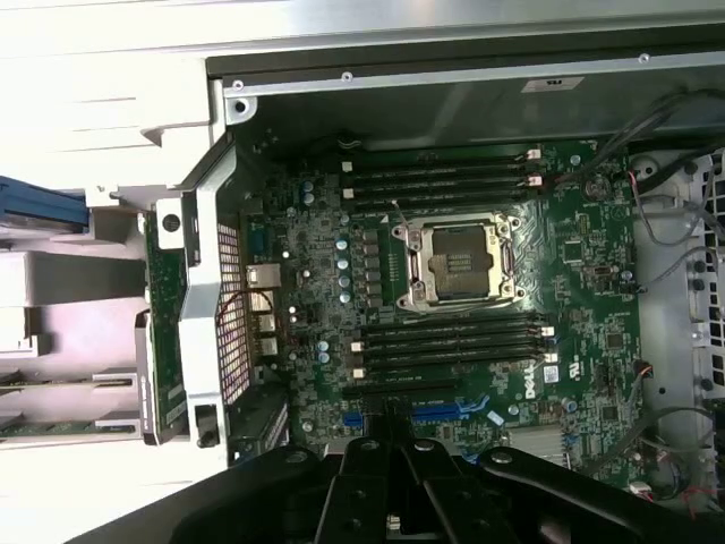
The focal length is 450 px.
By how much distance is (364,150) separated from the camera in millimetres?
351

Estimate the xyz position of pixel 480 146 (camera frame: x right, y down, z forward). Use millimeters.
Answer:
(95, -104, 354)

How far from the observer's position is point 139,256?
36.5cm

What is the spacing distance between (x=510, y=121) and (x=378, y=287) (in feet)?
0.50

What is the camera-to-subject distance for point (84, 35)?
366 millimetres

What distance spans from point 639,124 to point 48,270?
35.5 cm

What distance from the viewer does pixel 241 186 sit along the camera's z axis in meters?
0.26

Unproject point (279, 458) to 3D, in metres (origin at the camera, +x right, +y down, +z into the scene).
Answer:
(-0.019, 0.041, 0.100)

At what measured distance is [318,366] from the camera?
1.170 ft

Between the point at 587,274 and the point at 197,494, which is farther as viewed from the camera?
the point at 587,274

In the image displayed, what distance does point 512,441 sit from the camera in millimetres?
352

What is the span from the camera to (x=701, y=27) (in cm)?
21.0

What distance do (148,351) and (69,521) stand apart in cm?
20.3

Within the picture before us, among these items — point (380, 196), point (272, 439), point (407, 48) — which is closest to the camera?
point (407, 48)

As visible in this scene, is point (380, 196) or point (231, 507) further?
point (380, 196)

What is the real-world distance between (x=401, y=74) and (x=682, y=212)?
0.30 m

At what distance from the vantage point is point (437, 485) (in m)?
0.09

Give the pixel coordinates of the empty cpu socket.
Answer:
[458, 264]
